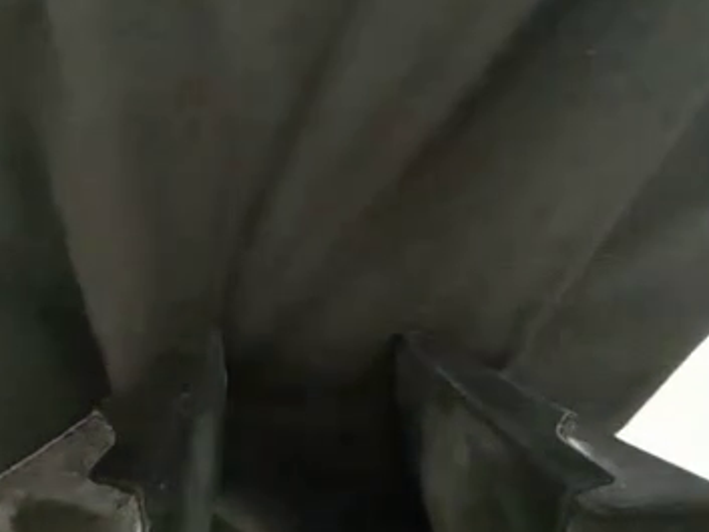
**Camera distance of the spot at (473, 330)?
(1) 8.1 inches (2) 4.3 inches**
2

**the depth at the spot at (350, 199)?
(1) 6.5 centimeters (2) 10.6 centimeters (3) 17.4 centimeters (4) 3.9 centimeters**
2

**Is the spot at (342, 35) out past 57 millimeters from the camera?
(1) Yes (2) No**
1

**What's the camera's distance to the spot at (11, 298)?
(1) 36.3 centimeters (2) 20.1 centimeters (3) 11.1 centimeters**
3

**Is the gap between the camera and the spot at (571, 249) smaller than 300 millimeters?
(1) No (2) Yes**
2

